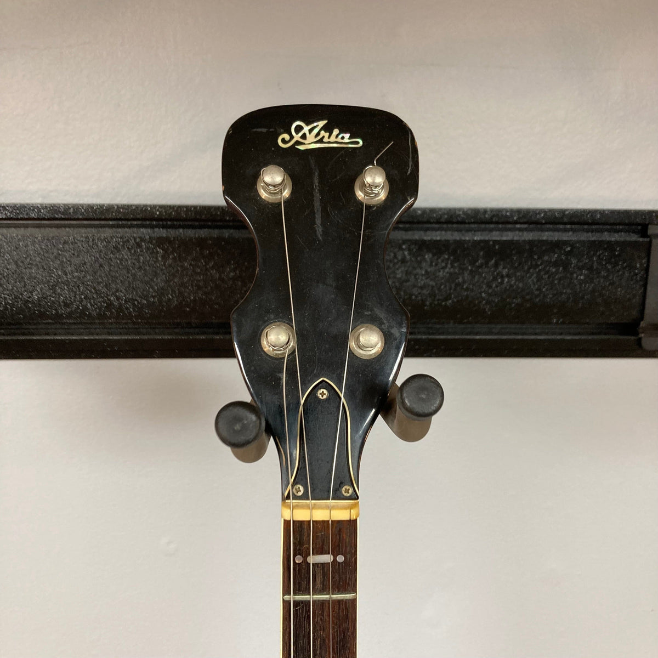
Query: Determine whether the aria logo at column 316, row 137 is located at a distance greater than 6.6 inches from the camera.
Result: yes
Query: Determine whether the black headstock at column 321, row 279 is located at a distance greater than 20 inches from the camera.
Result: no
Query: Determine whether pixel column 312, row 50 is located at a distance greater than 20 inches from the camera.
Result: no
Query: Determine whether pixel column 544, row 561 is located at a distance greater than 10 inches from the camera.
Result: yes
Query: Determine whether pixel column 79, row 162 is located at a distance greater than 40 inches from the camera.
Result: no
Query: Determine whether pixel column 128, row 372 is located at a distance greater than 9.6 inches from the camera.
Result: yes
